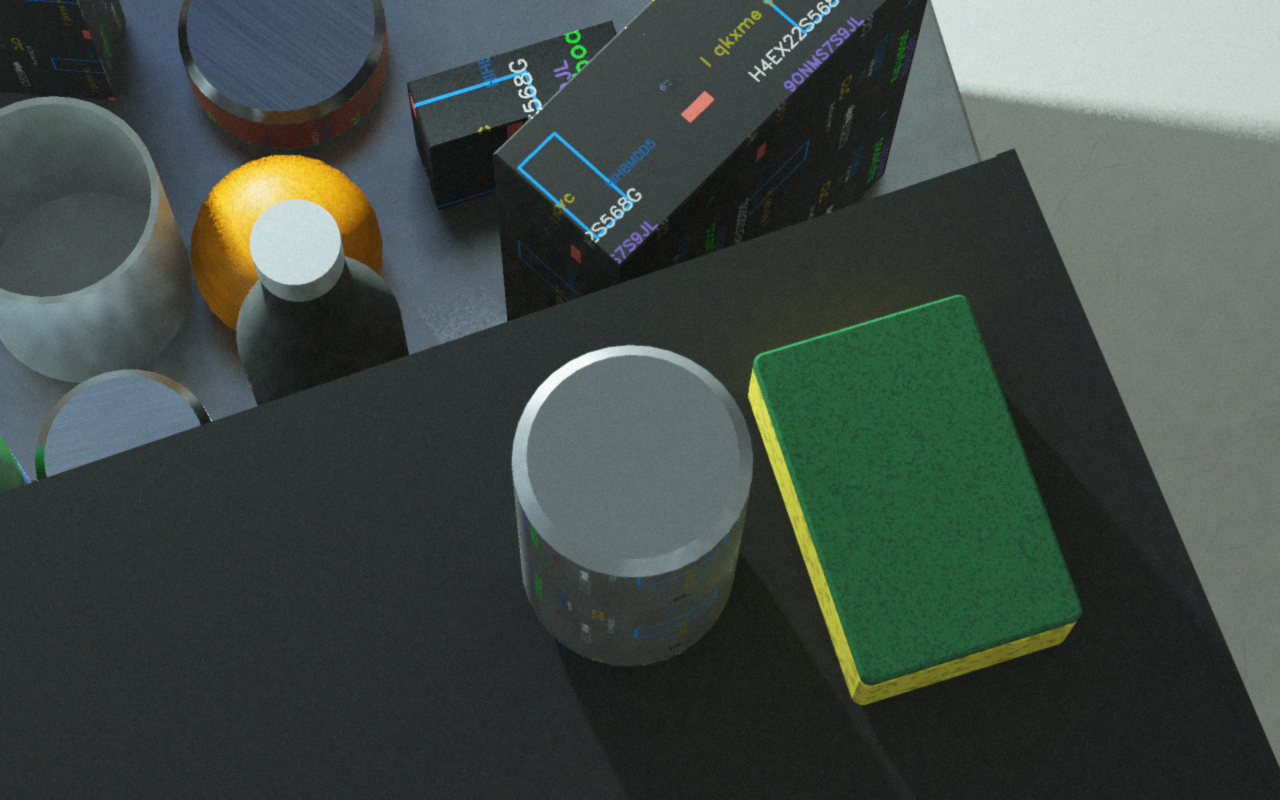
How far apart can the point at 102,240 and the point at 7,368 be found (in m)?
0.07

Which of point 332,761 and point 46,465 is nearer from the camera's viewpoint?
point 332,761

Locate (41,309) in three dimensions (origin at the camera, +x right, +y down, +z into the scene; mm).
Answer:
(-225, -34, 1136)

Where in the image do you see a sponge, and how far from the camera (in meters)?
(912, 499), 0.908 meters

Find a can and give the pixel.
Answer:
(630, 502)

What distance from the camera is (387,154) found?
4.117 ft

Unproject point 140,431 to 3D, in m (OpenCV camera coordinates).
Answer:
(-0.181, 0.011, 1.091)

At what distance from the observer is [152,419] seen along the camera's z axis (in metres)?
1.09

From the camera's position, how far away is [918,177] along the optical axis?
1.25 metres

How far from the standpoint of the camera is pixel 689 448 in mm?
822

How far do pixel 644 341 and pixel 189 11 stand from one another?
0.36m

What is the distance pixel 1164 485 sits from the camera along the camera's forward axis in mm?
2078

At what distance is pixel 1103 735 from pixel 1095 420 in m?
0.10

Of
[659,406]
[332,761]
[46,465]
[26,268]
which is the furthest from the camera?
[26,268]

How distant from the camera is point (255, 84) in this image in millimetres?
1225

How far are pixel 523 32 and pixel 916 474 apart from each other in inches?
16.68

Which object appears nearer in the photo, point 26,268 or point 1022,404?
point 1022,404

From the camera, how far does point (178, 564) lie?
0.94 meters

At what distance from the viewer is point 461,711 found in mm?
924
